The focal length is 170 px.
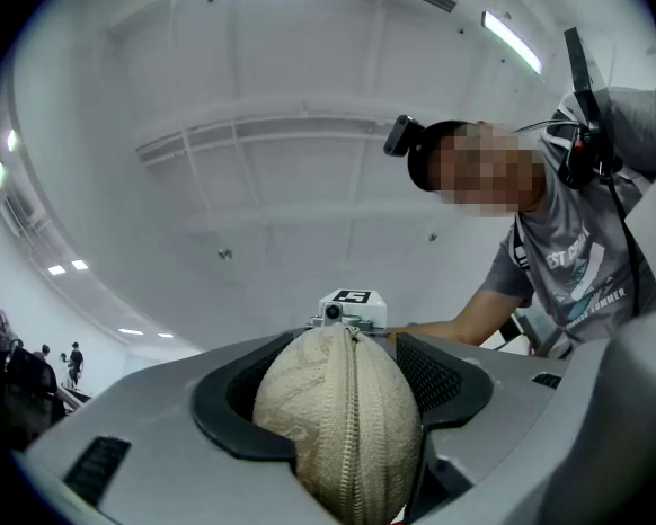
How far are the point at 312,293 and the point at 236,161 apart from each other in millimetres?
3391

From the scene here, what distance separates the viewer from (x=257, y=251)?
10.425ft

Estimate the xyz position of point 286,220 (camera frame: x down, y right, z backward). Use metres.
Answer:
(-0.713, -0.704, -2.832)

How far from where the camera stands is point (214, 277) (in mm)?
3285

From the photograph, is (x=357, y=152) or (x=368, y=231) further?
(x=368, y=231)

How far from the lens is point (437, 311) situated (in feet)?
16.18

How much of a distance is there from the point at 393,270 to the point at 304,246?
2.45 m

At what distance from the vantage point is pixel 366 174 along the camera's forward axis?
2.44m

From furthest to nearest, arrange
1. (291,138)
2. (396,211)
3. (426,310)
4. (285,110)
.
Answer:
(426,310) > (396,211) > (291,138) > (285,110)

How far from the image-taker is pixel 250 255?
10.495 feet

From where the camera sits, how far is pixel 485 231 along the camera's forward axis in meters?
2.97

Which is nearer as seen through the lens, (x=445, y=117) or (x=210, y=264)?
(x=445, y=117)

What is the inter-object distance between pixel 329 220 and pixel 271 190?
109.7cm

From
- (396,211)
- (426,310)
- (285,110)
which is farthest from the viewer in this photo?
(426,310)

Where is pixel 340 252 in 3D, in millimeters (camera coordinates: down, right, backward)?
(-206, 279, -3666)

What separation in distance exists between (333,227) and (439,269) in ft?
11.22

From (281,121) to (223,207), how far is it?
1592 mm

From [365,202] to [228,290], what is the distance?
3.46 meters

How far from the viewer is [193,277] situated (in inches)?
114.25

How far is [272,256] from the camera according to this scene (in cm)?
334.2

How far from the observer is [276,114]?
1478 mm

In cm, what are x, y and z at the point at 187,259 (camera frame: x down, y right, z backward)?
(-2.5, -266.9, -280.6)

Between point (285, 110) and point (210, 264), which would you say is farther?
point (210, 264)
